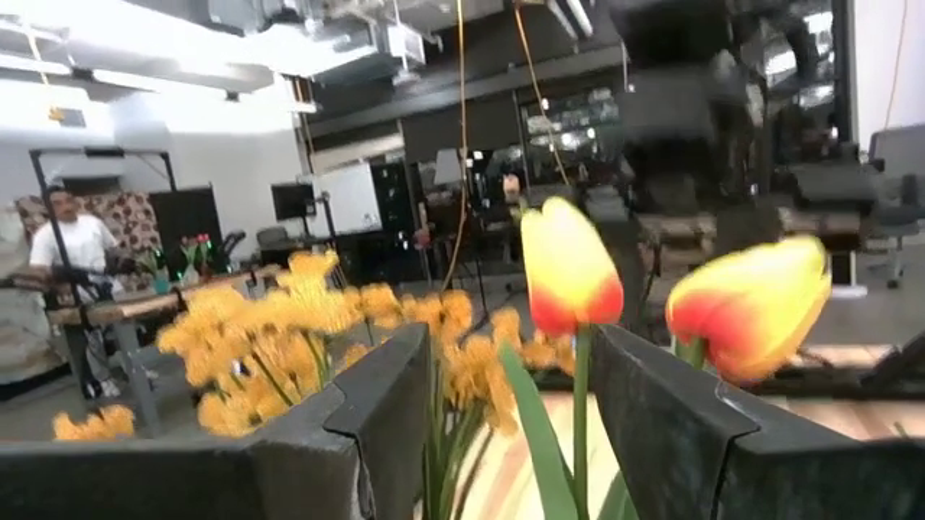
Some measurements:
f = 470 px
Question: The green leaf at column 557, row 499 is on the left or the right of the end effector?
A. right B. left
Answer: A

